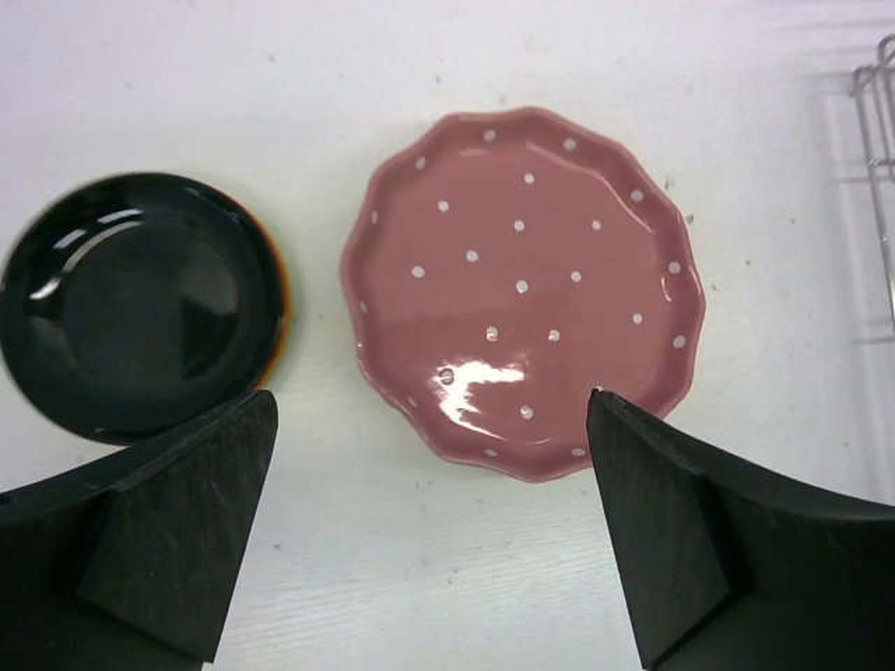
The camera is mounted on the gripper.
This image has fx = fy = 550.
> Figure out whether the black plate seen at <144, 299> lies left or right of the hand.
left
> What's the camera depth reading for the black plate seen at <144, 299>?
0.302m
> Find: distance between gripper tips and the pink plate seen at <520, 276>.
0.149m
